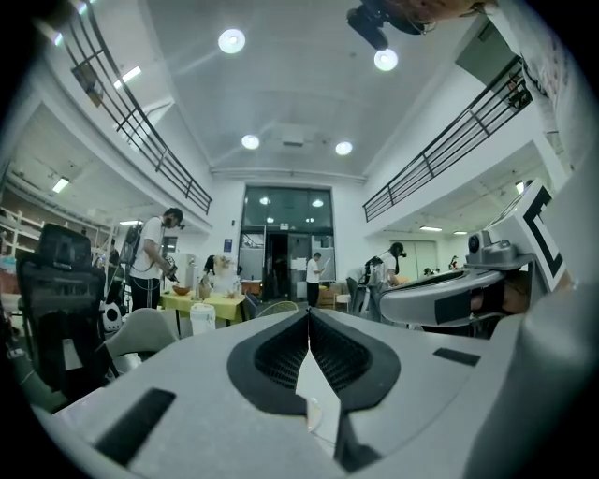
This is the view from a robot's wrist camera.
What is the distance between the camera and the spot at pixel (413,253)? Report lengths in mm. 5841 mm
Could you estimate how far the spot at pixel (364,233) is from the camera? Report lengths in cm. 556.6 cm
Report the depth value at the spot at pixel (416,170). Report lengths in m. 3.092 m
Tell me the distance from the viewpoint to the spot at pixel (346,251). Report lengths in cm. 527.3 cm
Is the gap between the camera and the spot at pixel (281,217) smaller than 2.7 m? No
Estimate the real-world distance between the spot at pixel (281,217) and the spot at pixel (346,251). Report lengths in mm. 2874 mm
